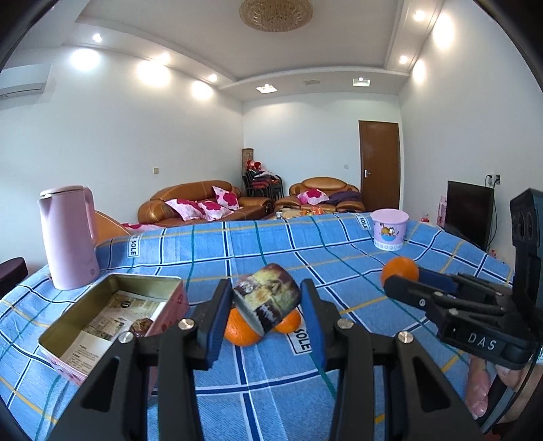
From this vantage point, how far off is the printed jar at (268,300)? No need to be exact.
10 centimeters
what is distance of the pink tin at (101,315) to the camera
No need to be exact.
23 centimeters
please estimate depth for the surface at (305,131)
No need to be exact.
402 centimeters
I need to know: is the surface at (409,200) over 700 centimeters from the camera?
no
